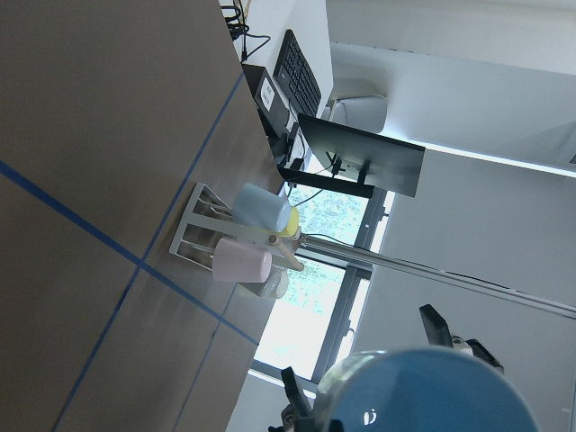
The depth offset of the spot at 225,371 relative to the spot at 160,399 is 29.9 cm.
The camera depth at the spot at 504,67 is 205.9 cm.
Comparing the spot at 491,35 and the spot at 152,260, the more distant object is the spot at 491,35.
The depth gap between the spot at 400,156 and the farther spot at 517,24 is 105.7 cm.
